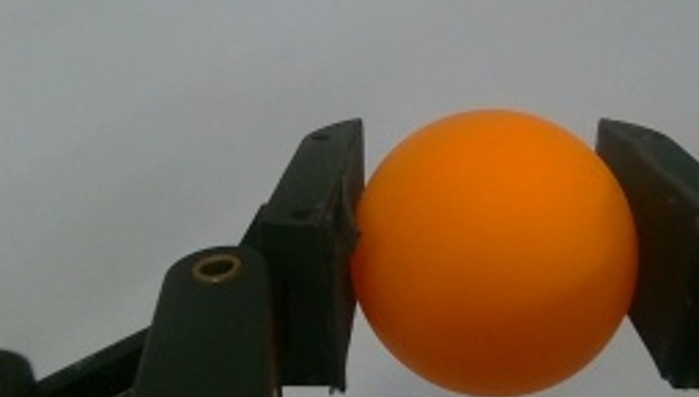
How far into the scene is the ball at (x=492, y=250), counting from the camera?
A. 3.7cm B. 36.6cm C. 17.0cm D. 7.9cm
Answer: D
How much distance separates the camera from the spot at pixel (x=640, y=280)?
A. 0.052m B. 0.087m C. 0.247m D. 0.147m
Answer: B
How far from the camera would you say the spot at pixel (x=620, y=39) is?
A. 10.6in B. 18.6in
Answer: A
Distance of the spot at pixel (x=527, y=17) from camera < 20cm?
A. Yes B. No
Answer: B
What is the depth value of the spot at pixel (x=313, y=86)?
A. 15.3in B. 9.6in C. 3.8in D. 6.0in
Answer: B
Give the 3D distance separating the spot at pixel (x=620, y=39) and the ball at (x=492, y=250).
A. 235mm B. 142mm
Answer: A
